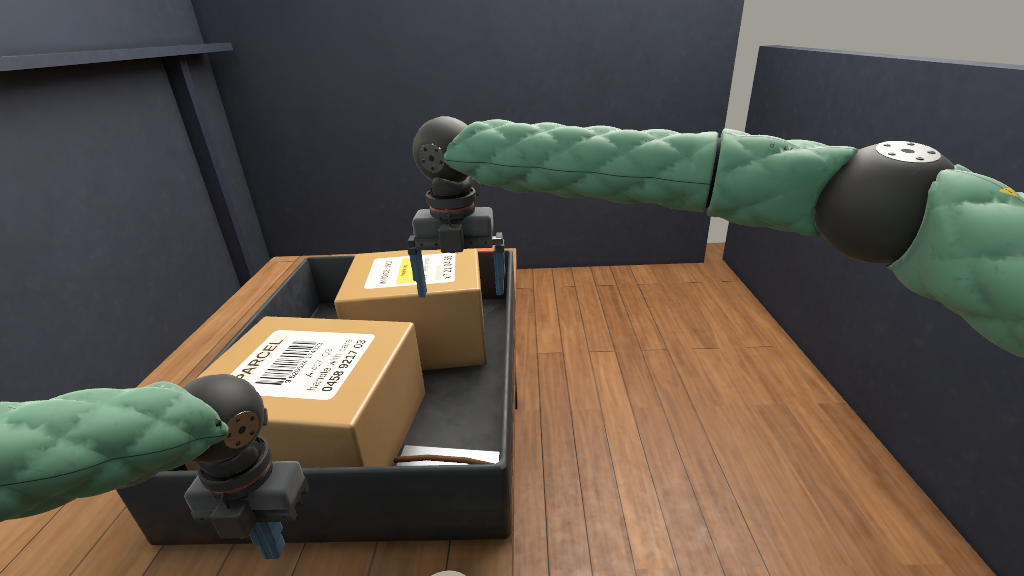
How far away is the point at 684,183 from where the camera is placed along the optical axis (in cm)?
53.3

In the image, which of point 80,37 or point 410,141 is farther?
point 410,141

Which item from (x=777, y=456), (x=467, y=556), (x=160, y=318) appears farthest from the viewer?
(x=160, y=318)

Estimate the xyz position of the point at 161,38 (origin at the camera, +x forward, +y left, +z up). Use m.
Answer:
(2.568, 1.835, 1.306)

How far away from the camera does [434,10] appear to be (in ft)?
9.238

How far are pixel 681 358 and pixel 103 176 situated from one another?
2.869 m

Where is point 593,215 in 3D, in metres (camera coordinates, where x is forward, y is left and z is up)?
(3.389, -0.563, 0.501)

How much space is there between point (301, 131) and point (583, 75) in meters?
1.814

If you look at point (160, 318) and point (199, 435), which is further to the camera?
point (160, 318)

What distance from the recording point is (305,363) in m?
0.979

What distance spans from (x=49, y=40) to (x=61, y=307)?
1.066m

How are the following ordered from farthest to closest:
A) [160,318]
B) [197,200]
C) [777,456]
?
[197,200]
[160,318]
[777,456]

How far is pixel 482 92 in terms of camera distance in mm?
3021

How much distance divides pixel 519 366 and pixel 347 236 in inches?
67.09

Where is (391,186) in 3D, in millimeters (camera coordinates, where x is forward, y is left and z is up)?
(3309, 813, 685)

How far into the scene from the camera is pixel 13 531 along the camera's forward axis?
0.925 meters

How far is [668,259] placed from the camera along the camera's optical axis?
3.539 metres

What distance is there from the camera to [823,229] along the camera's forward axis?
498 mm

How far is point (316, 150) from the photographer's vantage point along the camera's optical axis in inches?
126.05

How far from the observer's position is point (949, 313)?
5.465 ft

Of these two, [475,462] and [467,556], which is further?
[475,462]

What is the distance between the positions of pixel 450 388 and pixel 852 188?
0.955m

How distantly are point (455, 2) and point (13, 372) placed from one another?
2642 mm
